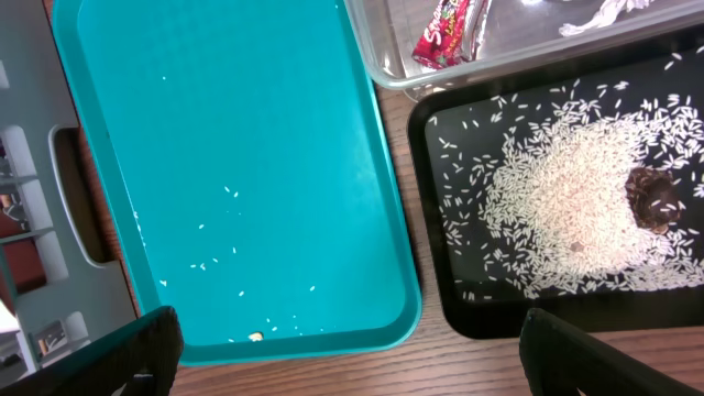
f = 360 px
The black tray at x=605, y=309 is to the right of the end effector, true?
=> yes
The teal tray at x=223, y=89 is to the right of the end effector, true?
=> no
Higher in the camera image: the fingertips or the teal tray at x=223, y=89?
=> the teal tray at x=223, y=89
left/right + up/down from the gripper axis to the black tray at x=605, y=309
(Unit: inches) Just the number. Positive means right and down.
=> 7.6, 4.6
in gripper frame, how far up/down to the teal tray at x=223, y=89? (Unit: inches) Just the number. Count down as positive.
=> -1.0
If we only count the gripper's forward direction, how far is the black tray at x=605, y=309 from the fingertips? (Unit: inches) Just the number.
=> 5.4
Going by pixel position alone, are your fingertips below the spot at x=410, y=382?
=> no
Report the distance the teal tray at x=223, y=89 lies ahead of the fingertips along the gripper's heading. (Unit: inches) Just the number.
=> 10.7
